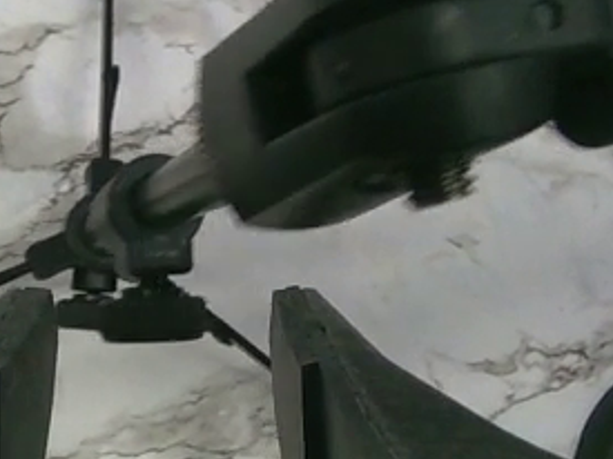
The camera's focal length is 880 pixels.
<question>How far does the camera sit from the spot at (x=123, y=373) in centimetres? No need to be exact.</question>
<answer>31</answer>
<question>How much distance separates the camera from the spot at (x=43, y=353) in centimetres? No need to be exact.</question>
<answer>13</answer>
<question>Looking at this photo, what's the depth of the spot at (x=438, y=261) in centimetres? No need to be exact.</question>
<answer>36</answer>
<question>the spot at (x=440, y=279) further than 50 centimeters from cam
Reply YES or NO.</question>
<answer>NO</answer>
